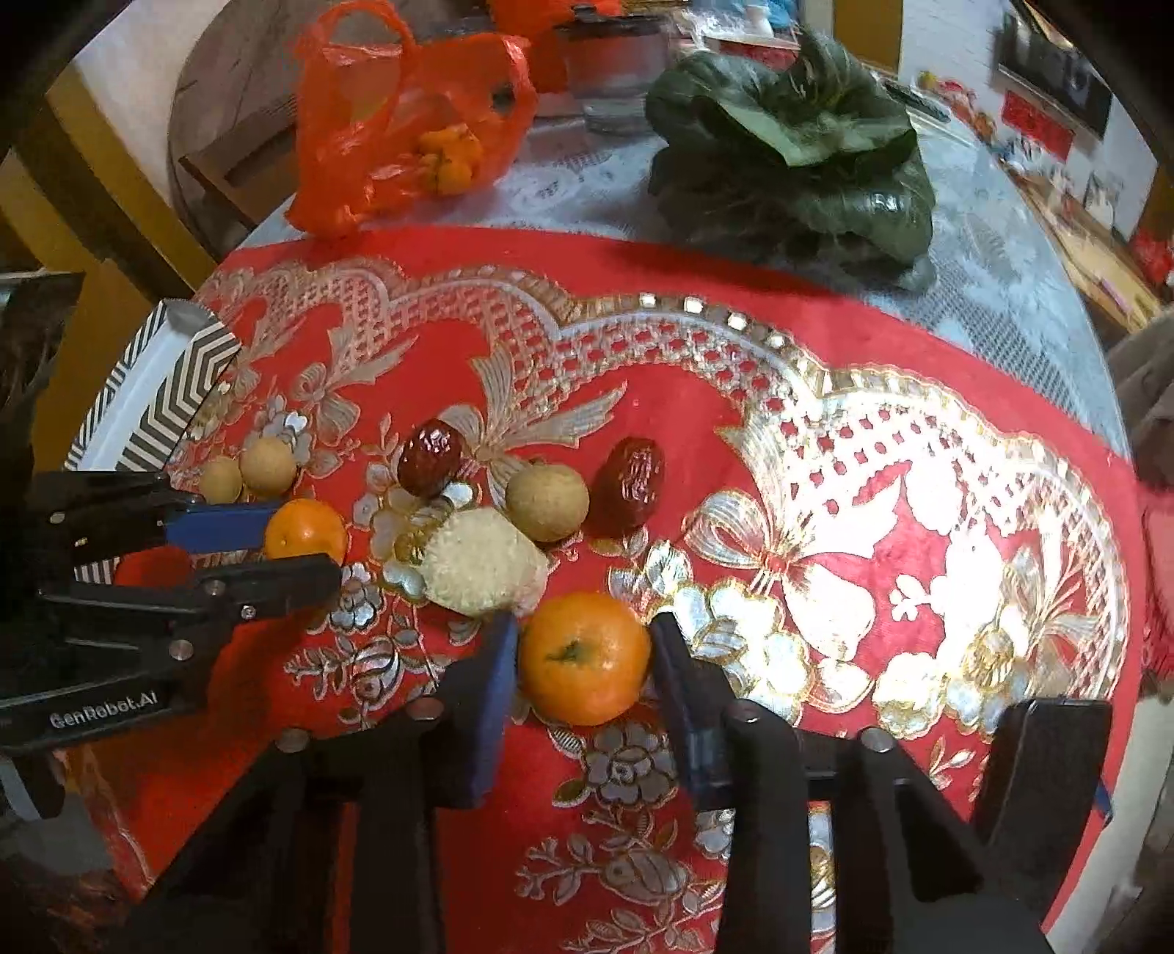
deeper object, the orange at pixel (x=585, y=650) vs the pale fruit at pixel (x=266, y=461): The pale fruit.
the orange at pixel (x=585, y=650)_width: 1.2 inches.
